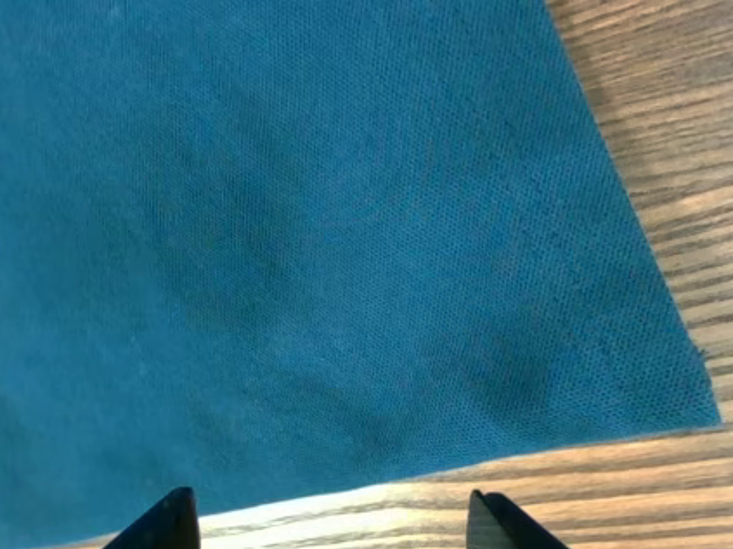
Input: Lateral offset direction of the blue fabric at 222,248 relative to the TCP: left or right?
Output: left
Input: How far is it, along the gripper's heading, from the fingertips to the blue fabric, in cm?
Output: 8.2
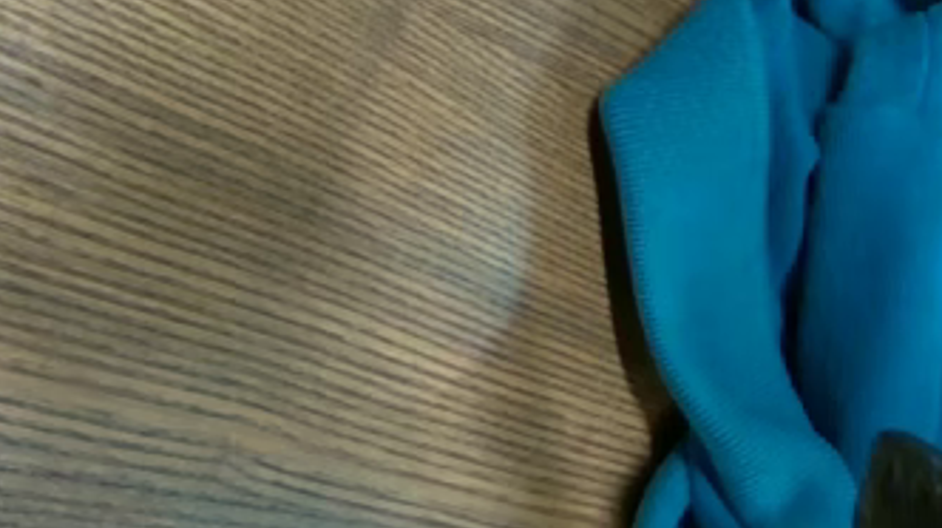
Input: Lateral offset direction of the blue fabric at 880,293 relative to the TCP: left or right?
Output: right
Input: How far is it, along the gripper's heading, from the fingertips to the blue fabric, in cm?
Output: 9.8
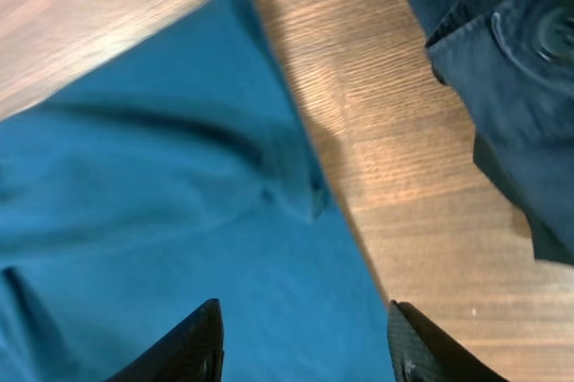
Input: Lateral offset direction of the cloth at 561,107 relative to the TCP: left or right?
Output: right
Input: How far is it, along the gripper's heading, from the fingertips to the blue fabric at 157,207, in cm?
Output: 18.8
